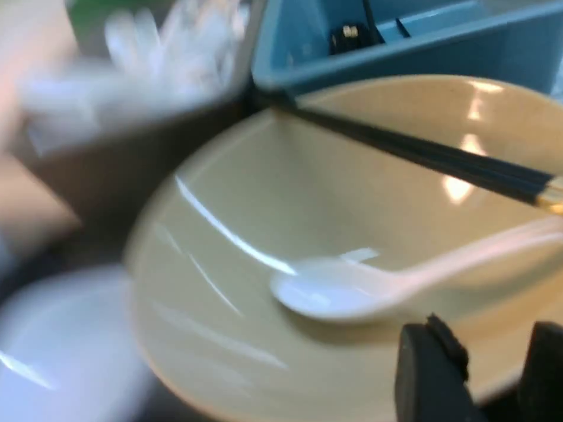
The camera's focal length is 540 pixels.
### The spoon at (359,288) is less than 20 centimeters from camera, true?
Nope.

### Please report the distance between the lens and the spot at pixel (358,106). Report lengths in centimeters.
33.5 centimeters.

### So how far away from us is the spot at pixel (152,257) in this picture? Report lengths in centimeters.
29.7 centimeters.

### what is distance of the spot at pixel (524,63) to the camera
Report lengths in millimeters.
356 millimeters.

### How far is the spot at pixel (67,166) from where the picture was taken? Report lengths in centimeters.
40.6 centimeters.

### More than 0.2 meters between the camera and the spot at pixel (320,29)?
Yep.

